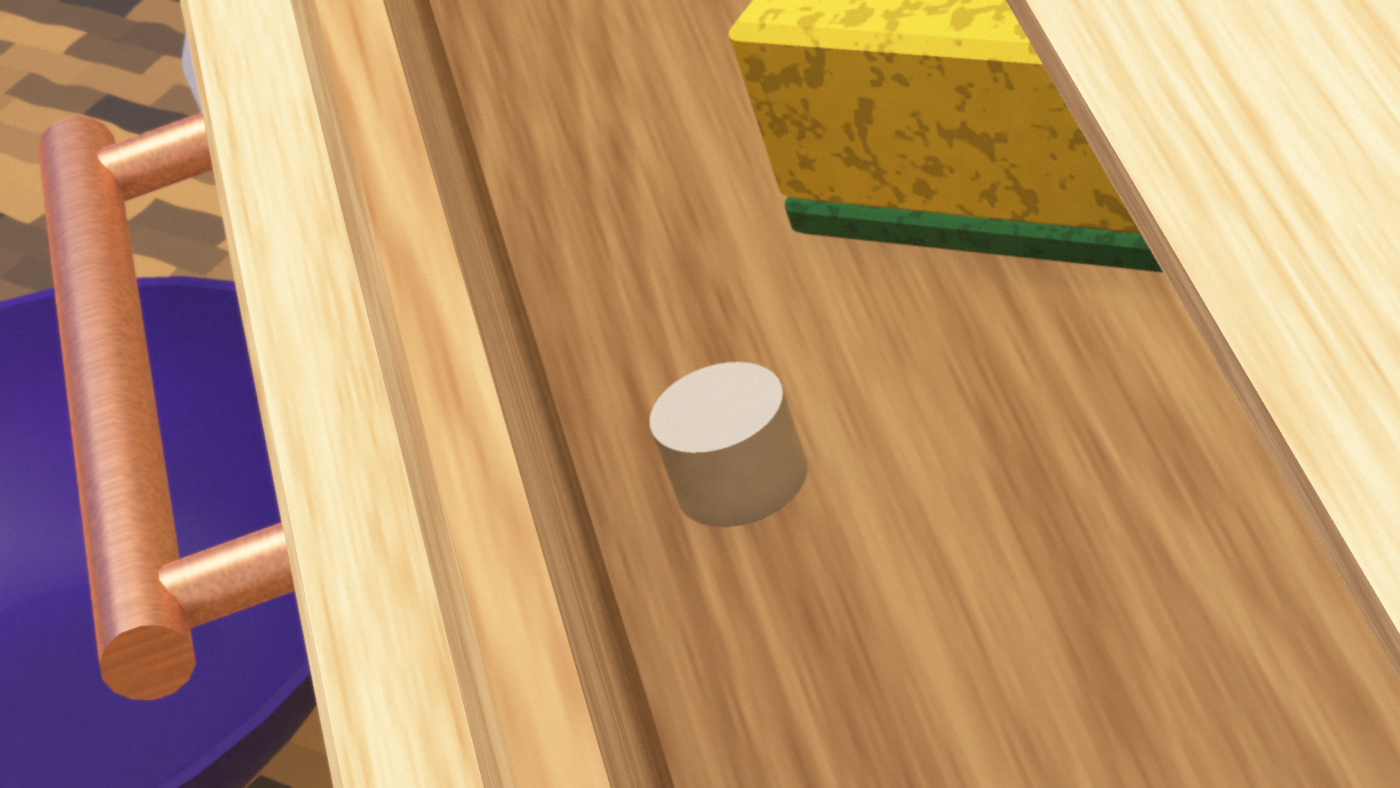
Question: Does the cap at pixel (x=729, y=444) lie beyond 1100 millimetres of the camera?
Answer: no

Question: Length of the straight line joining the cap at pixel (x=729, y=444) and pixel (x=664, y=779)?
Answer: The distance is about 65 millimetres.

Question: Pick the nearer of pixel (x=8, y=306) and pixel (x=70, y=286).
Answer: Pixel (x=70, y=286) is closer.

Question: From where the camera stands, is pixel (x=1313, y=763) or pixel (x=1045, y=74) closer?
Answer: That's pixel (x=1313, y=763).

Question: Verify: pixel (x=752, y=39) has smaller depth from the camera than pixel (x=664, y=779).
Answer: no

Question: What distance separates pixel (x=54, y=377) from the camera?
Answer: It's 791 millimetres away.

